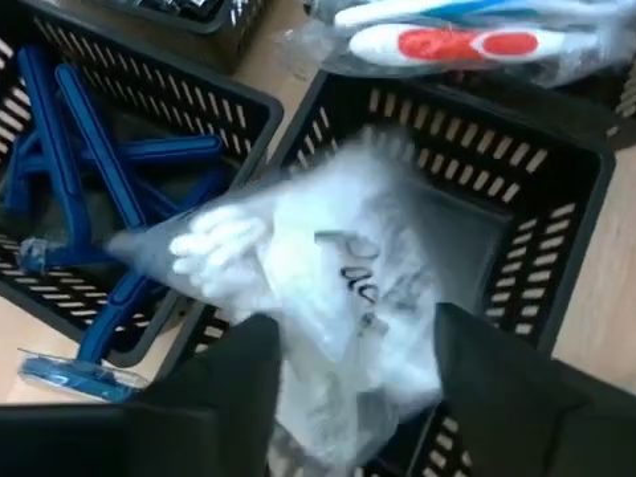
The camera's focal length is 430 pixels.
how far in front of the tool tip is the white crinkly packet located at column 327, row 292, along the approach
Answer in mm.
About 15mm
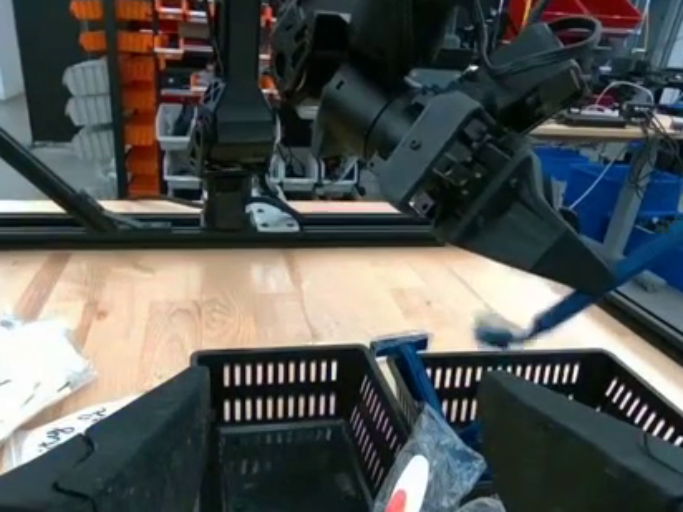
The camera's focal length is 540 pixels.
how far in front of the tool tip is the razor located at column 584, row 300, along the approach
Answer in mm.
About 157mm
